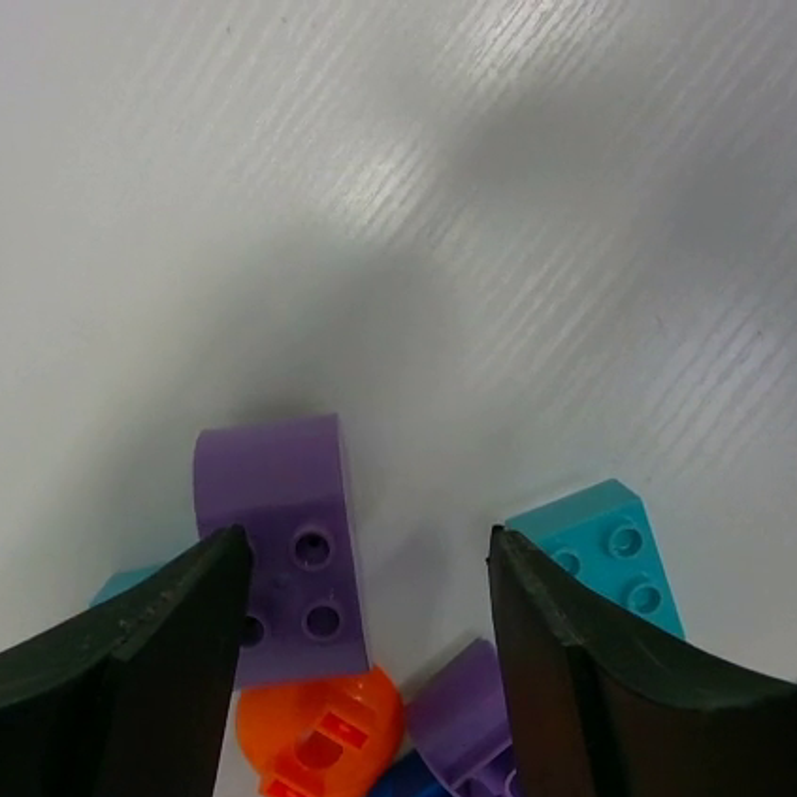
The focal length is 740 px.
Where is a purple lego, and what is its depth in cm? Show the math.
Position in the image: (268, 479)
Edge pixels: (262, 425), (293, 681)
Apparent size = sqrt((293 - 262)^2 + (681 - 425)^2) = 258 px
Real size: about 5.8 cm
Distance = focal length * real size / apparent size = 740 * 5.8 / 258 = 16.6 cm
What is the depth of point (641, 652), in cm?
8.2
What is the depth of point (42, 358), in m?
0.179
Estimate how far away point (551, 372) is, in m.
0.187
